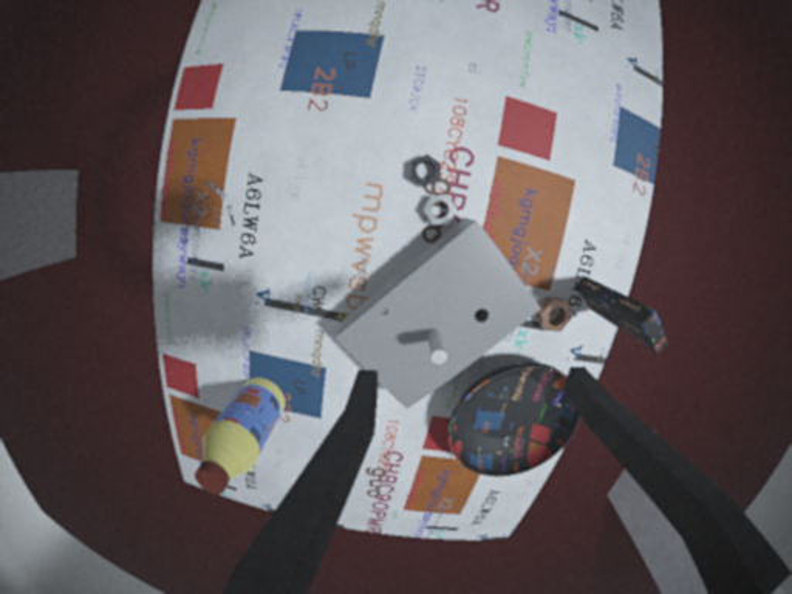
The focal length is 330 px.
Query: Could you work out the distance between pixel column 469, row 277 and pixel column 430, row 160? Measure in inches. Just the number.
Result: 4.3
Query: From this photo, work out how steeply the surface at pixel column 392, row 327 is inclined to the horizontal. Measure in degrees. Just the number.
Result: 0
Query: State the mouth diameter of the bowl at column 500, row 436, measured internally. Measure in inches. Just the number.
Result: 5.8
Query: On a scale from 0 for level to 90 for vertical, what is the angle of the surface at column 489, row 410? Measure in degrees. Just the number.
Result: 0
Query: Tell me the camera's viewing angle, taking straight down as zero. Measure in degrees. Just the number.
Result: 16
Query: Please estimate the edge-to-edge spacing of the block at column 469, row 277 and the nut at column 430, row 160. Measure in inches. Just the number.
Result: 1.7
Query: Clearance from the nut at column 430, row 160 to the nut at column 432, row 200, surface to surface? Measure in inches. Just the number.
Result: 0.4
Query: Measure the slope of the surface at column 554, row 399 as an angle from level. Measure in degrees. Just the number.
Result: 32
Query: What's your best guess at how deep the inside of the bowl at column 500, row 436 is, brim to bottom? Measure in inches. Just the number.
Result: 1.5
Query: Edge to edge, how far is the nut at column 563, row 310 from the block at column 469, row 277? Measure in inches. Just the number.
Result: 0.9
